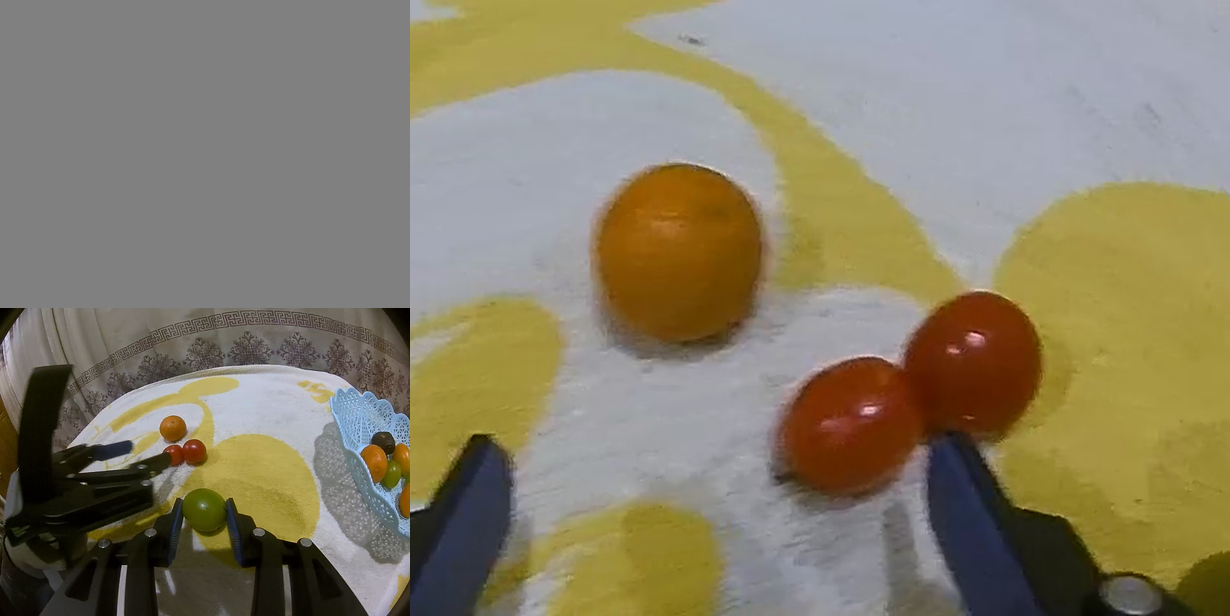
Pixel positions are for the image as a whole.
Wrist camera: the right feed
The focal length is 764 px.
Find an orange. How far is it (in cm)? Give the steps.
Position in the image: (681, 254)
Endpoints: (678, 164), (678, 349)
Apparent span = 349 − 164 = 185 px
Actual span ≈ 4.1 cm
Depth = focal length × actual span ÷ apparent span = 764 × 4.1 ÷ 185 = 16.9 cm
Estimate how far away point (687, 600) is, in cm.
13.4
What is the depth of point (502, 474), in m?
0.114
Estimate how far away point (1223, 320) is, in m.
0.161
